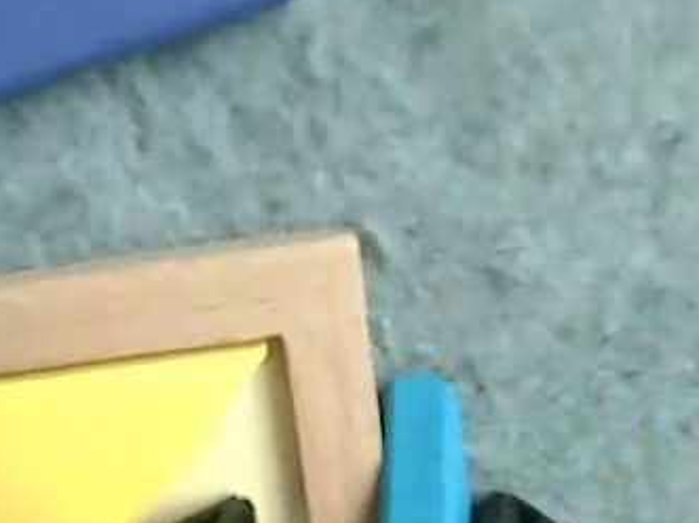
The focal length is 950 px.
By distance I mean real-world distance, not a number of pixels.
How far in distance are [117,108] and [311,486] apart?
49mm

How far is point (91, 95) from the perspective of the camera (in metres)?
0.109

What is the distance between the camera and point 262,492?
116 mm

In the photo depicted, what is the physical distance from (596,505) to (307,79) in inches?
2.56

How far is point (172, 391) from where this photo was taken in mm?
107

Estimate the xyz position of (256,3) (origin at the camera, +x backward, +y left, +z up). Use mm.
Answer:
(-100, 9, 26)

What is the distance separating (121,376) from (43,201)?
2.3 cm

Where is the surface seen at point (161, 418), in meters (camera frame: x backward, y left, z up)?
(-0.108, 0.022, -0.018)

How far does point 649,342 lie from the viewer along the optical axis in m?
0.118

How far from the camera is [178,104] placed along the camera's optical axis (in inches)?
4.32

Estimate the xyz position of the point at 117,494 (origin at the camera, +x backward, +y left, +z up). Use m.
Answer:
(-0.109, 0.027, -0.027)

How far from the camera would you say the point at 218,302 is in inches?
4.16

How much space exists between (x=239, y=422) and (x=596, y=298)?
0.151 feet

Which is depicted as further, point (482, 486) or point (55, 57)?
point (482, 486)

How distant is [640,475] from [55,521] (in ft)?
0.240

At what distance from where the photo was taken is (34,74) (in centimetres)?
9.9

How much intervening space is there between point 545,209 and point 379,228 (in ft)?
0.065

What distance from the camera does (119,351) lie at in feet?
0.347

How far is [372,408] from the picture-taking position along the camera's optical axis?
4.36 inches
